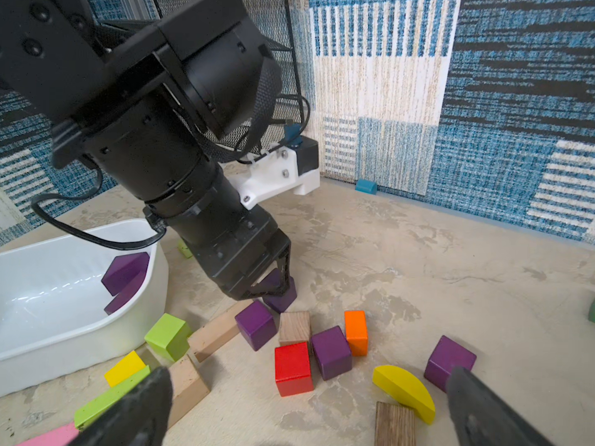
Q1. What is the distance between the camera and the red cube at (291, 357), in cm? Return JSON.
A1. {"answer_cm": 25.1}

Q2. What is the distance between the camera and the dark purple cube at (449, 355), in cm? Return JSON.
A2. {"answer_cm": 23.8}

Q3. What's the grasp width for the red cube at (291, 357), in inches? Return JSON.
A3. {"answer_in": 1.2}

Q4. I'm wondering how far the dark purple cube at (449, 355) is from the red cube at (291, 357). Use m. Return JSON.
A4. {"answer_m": 0.136}

